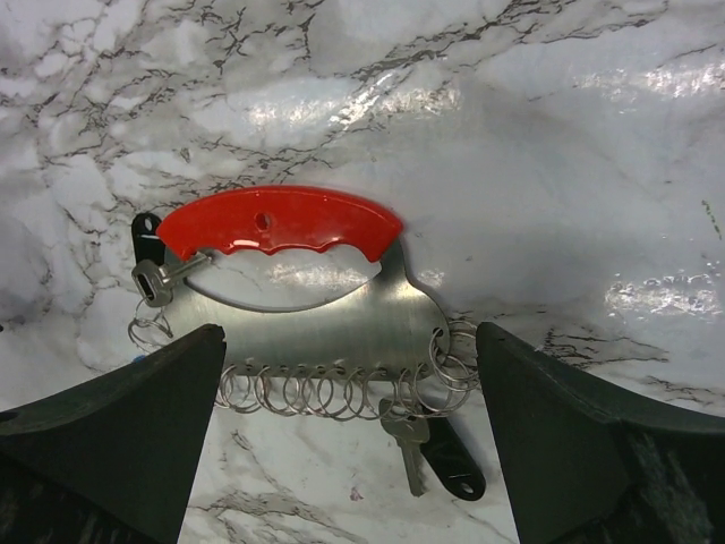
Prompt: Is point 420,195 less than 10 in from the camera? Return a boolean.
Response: true

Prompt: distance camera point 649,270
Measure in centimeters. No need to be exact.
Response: 15 cm

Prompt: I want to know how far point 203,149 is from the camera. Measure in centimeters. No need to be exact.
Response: 20 cm

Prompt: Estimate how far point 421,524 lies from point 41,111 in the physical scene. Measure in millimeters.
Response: 281 mm

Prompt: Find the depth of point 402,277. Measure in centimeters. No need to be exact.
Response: 18 cm

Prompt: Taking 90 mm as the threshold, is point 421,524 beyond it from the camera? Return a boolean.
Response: true

